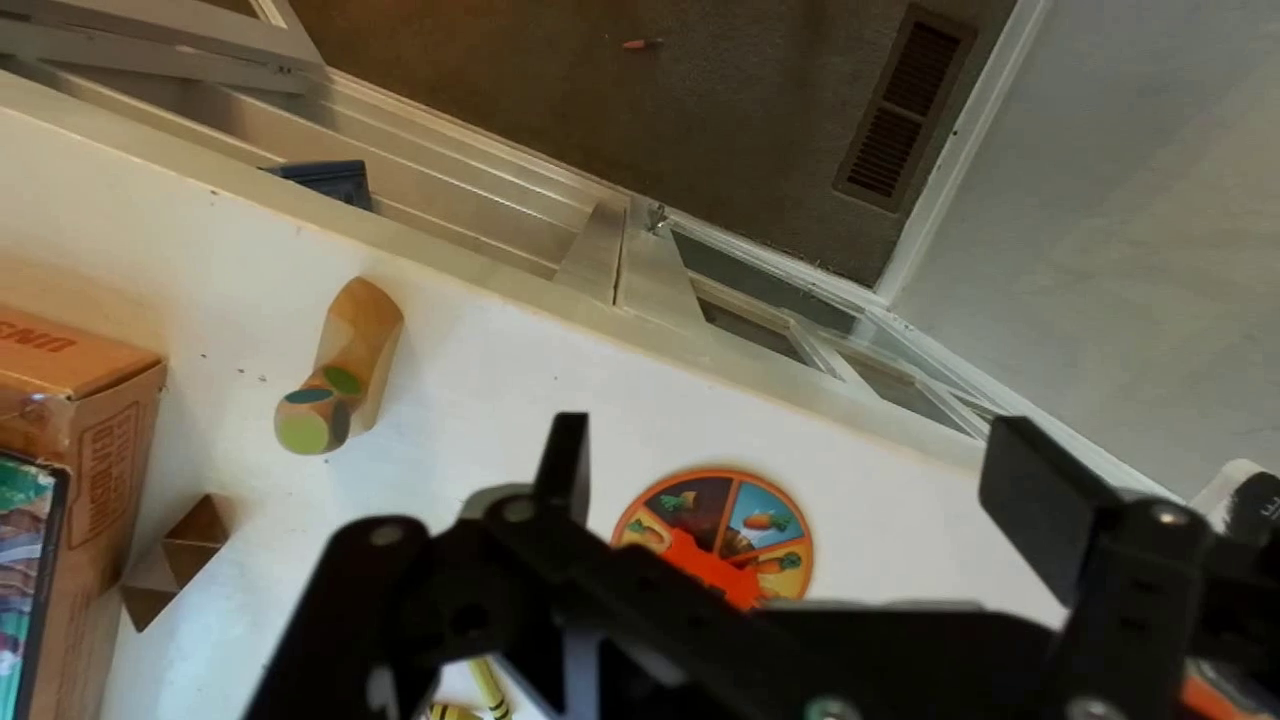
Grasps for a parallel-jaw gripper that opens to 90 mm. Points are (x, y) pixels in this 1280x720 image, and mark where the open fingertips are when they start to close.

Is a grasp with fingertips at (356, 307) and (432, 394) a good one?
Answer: No

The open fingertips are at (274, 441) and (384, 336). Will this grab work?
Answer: Yes

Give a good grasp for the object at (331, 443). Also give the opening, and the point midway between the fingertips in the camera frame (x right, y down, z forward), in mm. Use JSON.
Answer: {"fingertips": [[280, 366], [395, 392]], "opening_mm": 43, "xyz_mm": [-117, 7, 281]}

